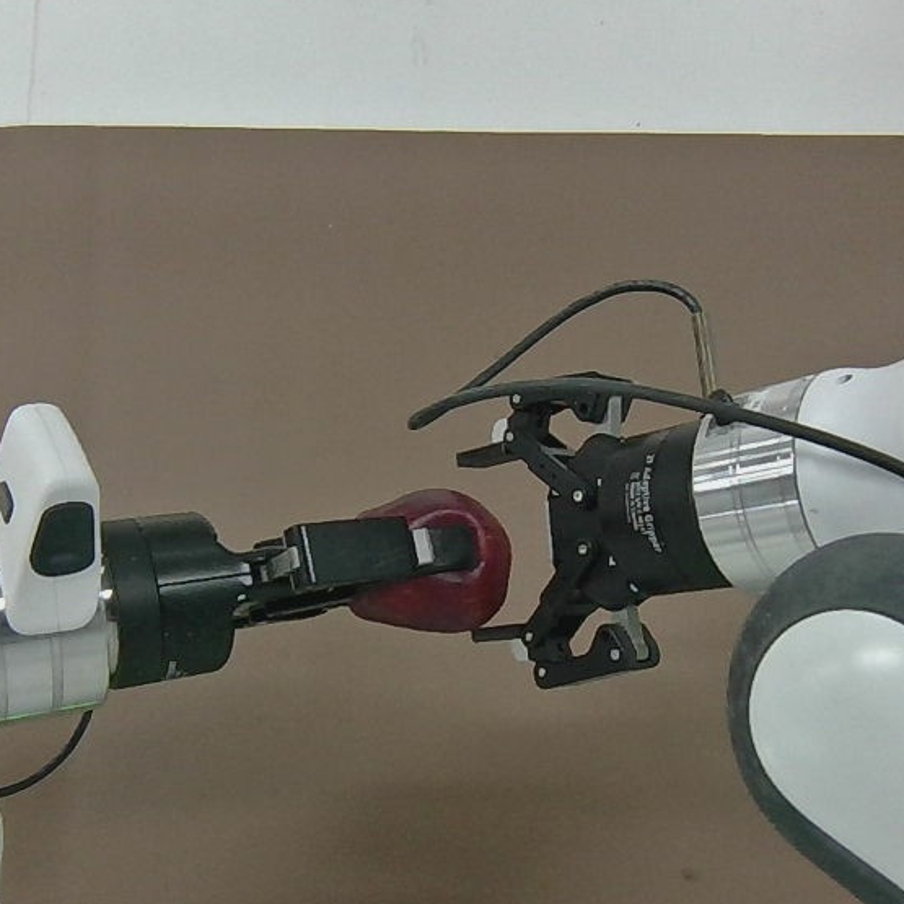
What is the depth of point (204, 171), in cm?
92.7
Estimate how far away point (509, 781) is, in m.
0.861
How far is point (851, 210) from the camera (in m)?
0.927
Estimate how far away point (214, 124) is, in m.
0.931
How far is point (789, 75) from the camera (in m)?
0.943
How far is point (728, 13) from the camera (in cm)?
95.8
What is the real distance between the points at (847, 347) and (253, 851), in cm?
61.7
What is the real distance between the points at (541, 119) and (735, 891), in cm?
64.5
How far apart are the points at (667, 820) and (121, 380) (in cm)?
55.4
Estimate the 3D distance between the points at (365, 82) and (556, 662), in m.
0.612
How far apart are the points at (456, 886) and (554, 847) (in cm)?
8.0
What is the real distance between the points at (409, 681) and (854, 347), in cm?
45.0
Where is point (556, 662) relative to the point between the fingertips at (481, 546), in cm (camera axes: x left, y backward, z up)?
-3.8, 5.4, -5.8
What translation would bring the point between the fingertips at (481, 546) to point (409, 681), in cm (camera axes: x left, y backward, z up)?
6.0, -26.2, -10.1
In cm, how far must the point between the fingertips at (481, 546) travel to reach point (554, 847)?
34.3
